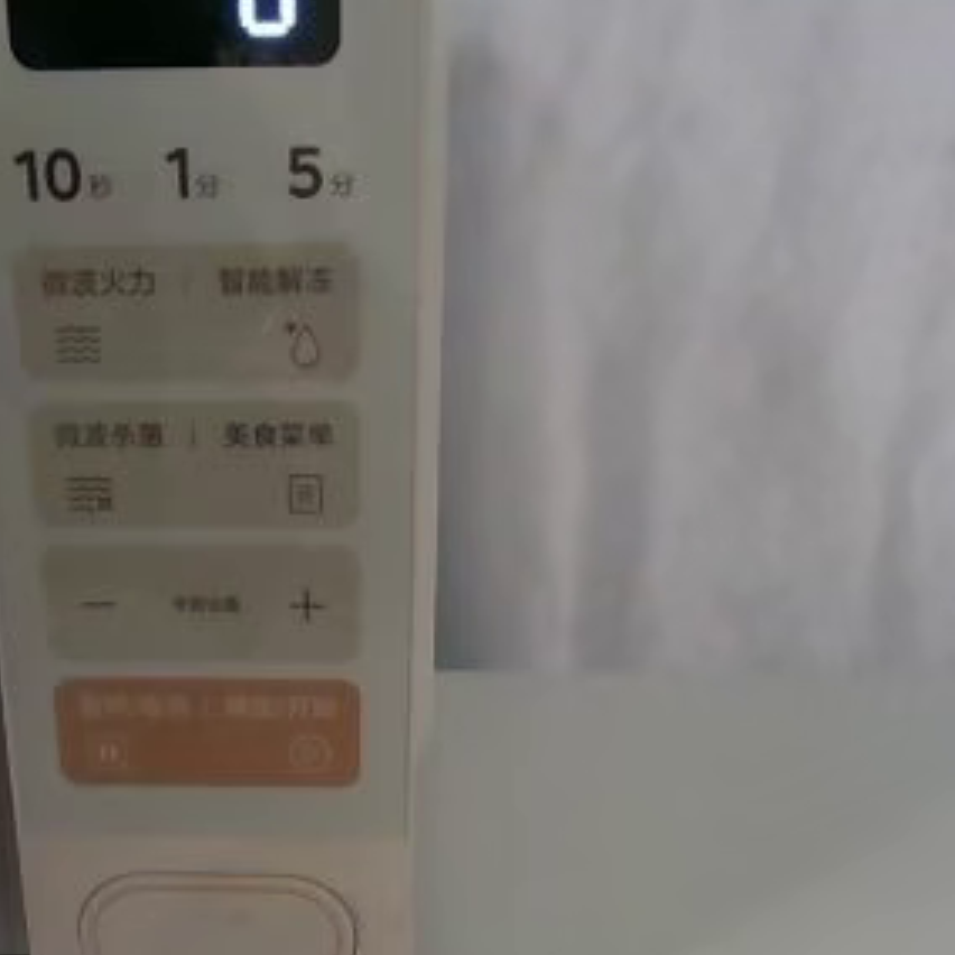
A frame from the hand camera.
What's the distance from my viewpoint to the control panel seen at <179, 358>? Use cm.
22.9 centimetres
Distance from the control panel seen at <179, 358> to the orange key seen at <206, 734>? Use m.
0.072 metres
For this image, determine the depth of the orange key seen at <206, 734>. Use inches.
10.1 inches
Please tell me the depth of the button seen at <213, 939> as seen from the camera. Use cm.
27.6 centimetres
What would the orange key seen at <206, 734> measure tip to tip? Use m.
0.059 metres
